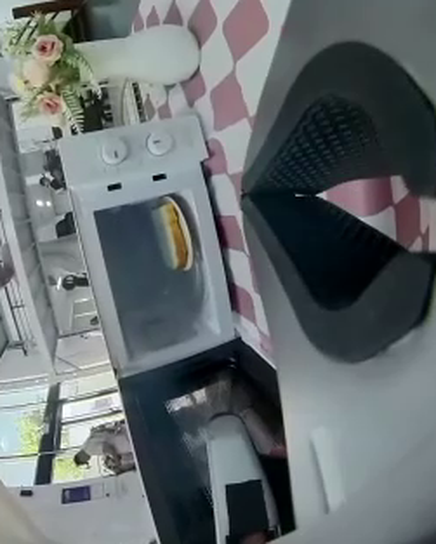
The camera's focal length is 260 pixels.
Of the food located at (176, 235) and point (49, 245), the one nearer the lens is the food located at (176, 235).
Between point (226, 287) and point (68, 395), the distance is 616.5 centimetres.
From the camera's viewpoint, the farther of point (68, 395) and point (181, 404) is point (68, 395).
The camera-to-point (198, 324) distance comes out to 57.3 centimetres.
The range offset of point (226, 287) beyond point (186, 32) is 20.7 centimetres.
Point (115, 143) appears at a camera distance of 32.4 centimetres.
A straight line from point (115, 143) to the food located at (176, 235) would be 21.0 centimetres long.
